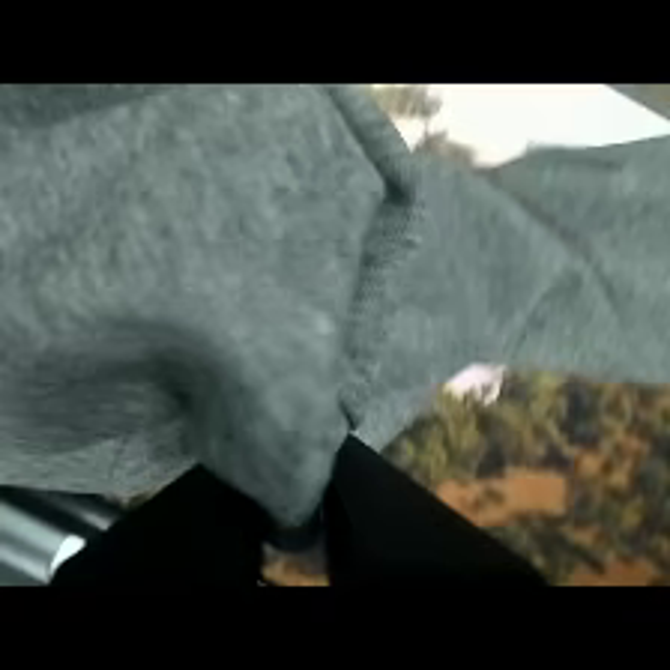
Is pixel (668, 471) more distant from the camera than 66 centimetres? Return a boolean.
False
